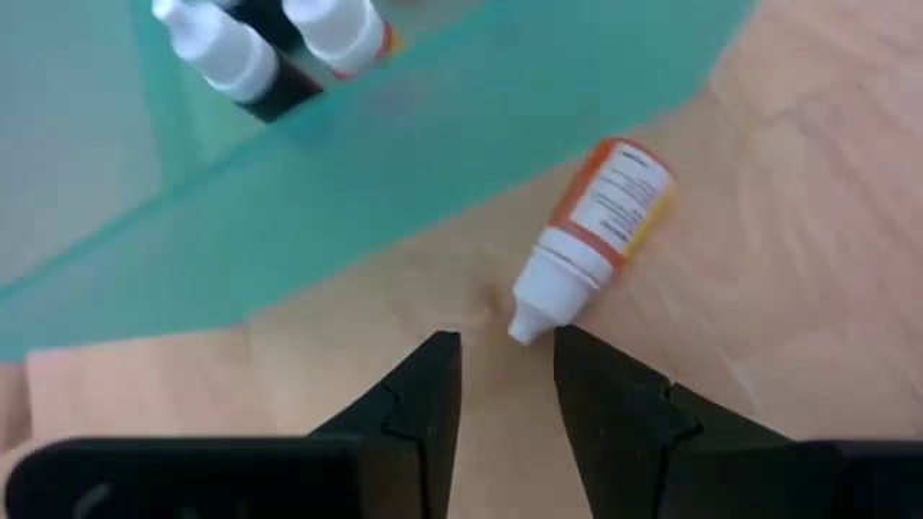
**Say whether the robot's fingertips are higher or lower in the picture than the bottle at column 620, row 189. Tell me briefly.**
In the picture, the robot's fingertips appear lower than the bottle at column 620, row 189.

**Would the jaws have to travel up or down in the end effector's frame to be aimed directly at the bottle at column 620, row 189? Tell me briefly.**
Move up.

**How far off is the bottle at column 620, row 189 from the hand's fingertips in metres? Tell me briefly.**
0.043 meters in a straight line.

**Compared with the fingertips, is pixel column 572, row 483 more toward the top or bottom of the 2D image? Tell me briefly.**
Pixel column 572, row 483 is nearer the bottom of the 2D image than the fingertips.

